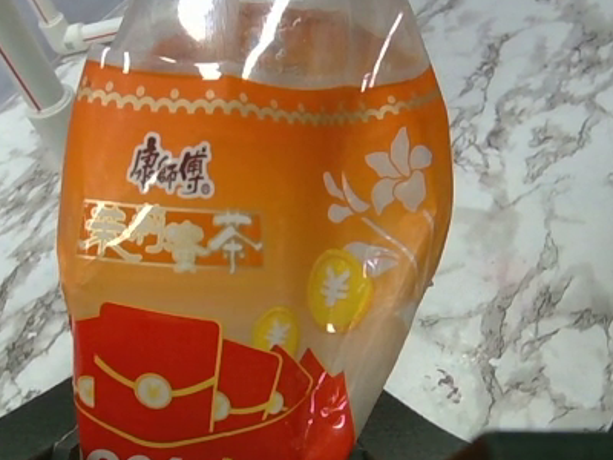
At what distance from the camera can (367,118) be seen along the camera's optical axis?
81mm

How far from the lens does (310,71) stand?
0.08 m

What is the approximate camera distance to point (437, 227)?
8.5cm

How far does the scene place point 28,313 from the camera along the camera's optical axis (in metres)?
0.49

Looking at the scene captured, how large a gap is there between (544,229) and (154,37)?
1.410 ft

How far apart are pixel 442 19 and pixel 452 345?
389 millimetres

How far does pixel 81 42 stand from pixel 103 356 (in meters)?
0.77

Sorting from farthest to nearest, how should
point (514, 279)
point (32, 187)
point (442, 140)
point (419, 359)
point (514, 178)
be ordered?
point (32, 187)
point (514, 178)
point (514, 279)
point (419, 359)
point (442, 140)

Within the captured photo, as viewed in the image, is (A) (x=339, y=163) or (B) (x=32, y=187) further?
(B) (x=32, y=187)

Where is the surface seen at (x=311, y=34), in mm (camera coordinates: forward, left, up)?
(80, -1, 26)

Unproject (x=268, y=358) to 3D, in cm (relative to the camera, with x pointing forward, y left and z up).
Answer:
(7.1, 0.5, -1.5)

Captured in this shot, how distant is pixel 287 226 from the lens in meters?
0.07

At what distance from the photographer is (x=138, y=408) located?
7.0 cm

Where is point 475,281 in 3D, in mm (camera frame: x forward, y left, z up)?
(440, -120, -37)

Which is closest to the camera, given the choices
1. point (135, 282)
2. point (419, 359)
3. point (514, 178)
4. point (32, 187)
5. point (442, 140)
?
point (135, 282)

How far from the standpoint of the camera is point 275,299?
0.07 meters

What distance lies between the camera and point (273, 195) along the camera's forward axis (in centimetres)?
7.1

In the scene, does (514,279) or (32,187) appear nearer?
(514,279)

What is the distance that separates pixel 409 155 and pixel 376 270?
0.02 m

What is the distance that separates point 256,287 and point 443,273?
1.291 ft

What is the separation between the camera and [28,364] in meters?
0.46

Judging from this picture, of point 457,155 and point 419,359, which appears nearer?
point 419,359

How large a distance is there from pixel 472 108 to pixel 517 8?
6.31 inches
